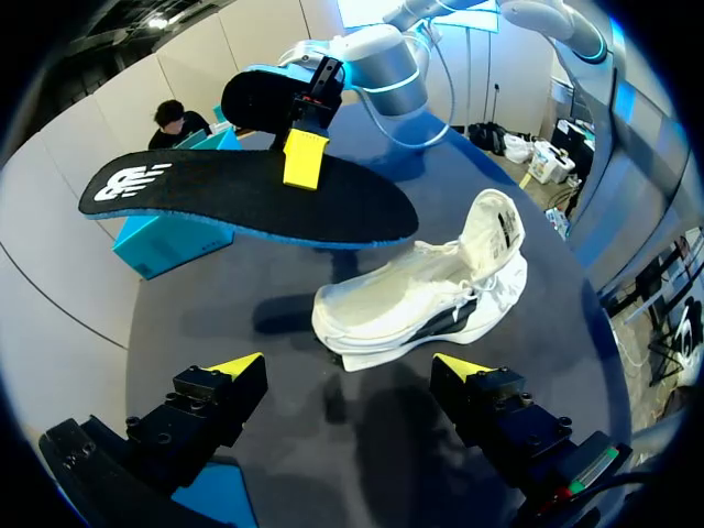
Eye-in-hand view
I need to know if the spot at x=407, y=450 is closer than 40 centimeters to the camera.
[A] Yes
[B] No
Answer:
A
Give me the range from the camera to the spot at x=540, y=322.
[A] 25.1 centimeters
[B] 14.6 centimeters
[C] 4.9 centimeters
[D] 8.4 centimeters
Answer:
A
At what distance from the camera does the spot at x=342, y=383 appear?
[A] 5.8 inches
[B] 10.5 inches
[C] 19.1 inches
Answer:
B
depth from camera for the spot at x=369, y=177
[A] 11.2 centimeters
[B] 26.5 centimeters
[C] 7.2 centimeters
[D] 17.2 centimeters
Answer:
D
